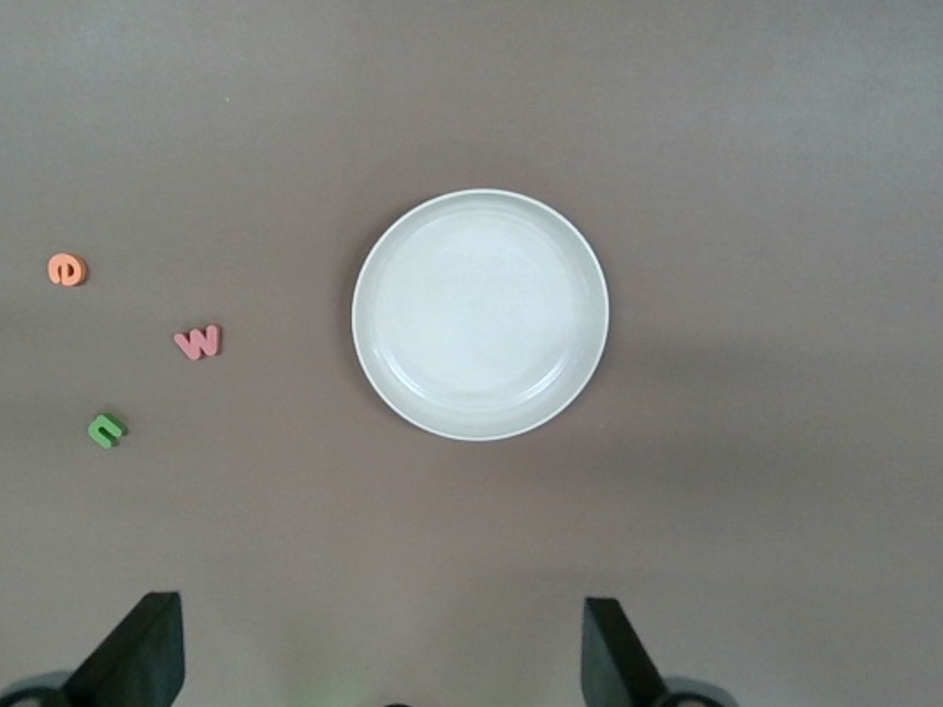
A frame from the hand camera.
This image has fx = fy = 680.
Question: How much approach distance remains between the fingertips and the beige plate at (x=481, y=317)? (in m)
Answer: about 0.388 meters

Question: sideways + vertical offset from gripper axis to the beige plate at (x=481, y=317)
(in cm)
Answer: 5.2 centimeters right; 5.3 centimeters up

